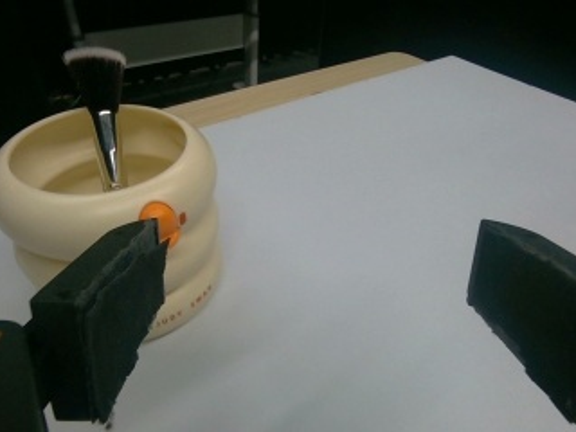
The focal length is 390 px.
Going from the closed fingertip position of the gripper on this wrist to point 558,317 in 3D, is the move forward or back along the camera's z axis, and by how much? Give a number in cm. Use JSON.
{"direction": "back", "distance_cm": 4.1}

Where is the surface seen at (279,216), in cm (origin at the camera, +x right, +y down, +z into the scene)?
(-0.7, 0.1, 31.4)

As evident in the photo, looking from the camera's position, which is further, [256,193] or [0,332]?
[256,193]

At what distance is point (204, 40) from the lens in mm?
1823

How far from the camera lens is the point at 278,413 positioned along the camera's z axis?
0.202m

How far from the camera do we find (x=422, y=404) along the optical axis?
0.211m

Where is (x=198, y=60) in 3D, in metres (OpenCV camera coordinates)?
(-0.500, -0.873, 2.178)

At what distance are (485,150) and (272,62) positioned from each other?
86.79 inches

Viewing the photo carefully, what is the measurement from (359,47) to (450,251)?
1.481 meters

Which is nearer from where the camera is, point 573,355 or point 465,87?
point 573,355

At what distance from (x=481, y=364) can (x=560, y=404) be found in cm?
17.9

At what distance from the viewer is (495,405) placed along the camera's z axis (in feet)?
0.698

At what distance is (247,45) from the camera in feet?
6.110

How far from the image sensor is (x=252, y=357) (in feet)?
0.734

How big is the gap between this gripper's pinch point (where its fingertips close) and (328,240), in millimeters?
186

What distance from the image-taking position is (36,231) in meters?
0.158

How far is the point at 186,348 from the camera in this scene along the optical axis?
22.5 cm

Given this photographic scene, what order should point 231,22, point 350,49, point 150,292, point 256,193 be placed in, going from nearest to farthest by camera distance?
1. point 150,292
2. point 256,193
3. point 350,49
4. point 231,22

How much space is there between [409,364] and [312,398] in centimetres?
6.2

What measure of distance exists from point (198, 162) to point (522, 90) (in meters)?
0.524

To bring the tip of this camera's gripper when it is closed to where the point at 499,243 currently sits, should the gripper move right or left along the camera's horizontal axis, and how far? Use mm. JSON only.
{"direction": "right", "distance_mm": 39}

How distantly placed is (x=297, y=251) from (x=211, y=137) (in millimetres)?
174

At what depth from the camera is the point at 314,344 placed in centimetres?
23.3

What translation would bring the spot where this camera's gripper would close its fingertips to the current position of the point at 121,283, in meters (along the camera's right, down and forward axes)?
(-0.039, 0.005, -0.041)

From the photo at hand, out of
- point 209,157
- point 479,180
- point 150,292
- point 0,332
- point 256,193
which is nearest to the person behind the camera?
point 0,332

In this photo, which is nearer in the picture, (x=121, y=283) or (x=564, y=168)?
(x=121, y=283)

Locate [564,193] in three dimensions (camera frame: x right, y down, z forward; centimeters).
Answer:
(25.5, -2.1, 36.2)
